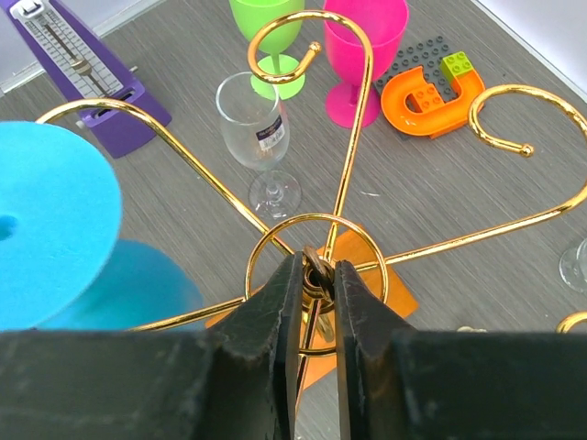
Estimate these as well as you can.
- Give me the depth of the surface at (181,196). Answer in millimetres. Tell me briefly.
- Close to 518 mm.
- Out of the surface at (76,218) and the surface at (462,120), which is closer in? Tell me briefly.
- The surface at (76,218) is closer.
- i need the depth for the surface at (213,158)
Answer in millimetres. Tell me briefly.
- I'd estimate 530 mm.
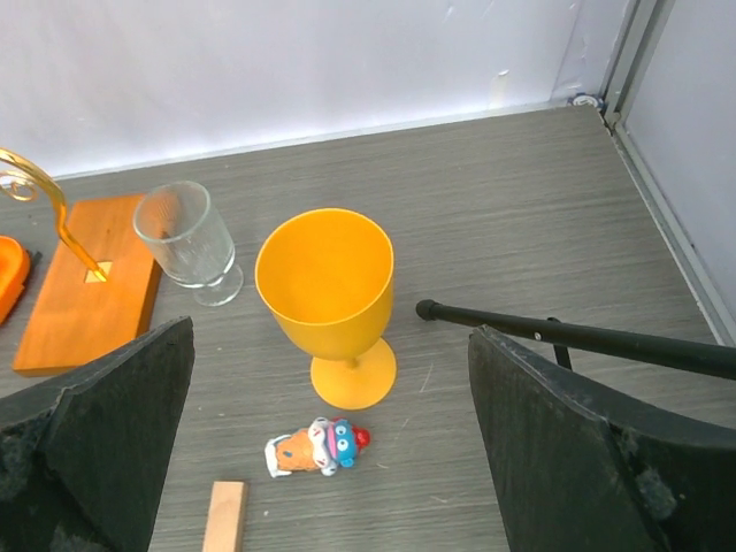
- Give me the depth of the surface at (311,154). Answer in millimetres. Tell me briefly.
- Close to 593 mm.
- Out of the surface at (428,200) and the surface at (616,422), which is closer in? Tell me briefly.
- The surface at (616,422) is closer.
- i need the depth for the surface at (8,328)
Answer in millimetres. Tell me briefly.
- I'd estimate 493 mm.
